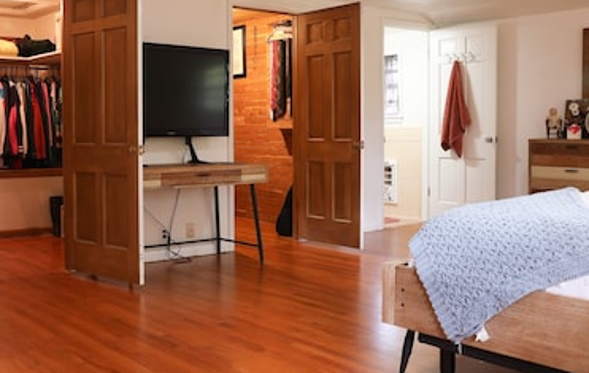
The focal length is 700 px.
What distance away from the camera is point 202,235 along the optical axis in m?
5.67

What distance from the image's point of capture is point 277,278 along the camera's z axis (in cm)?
476

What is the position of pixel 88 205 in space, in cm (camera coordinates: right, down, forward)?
(-139, 13, 458)

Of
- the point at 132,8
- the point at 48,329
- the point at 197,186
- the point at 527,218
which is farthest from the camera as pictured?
the point at 197,186

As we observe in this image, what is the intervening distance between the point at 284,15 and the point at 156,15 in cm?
158

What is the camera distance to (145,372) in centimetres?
289

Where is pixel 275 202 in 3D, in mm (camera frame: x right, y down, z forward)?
(-206, 164, 7311)

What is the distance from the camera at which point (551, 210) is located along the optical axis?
2797mm

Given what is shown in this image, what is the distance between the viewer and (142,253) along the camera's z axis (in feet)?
14.1

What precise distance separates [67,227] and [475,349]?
317 cm

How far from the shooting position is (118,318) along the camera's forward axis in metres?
3.71

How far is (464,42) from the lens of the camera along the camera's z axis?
7.36 metres

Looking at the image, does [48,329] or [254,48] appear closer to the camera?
[48,329]

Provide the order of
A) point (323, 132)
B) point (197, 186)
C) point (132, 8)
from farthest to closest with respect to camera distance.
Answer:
point (323, 132), point (197, 186), point (132, 8)

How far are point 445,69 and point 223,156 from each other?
303 centimetres

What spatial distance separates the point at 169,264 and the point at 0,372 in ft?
7.90

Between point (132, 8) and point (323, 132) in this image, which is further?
point (323, 132)

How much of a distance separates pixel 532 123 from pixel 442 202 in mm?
1214

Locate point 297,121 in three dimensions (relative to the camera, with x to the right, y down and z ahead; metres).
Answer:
(0.02, -0.59, 6.29)

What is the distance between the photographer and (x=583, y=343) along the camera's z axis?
232 cm

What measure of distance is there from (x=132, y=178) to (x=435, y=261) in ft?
7.32

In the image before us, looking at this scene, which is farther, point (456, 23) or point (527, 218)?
point (456, 23)

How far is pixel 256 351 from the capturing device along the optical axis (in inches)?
126
